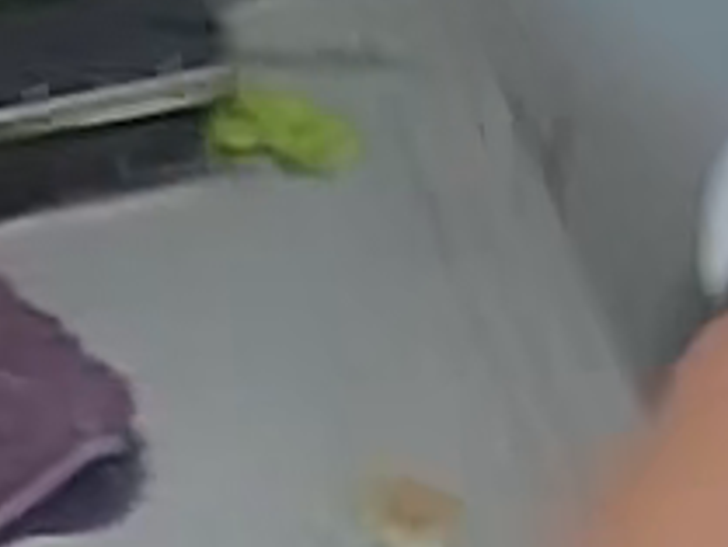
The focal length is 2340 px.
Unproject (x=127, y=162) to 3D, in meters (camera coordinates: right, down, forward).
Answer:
(-0.072, -0.034, 0.717)

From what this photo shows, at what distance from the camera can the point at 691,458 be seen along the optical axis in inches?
13.51

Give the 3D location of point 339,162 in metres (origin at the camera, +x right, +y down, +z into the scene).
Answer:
(-0.008, -0.035, 0.730)

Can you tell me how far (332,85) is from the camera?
80.5cm

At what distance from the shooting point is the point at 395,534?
0.605 meters

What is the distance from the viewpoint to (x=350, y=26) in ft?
2.598

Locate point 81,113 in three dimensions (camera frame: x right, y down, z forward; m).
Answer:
(-0.084, -0.048, 0.702)

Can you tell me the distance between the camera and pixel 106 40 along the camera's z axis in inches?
31.04

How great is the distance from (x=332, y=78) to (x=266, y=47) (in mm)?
26

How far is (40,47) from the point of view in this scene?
2.577ft

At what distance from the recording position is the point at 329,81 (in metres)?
0.804

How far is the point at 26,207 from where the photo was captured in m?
0.726

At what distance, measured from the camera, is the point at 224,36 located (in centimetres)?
79.2
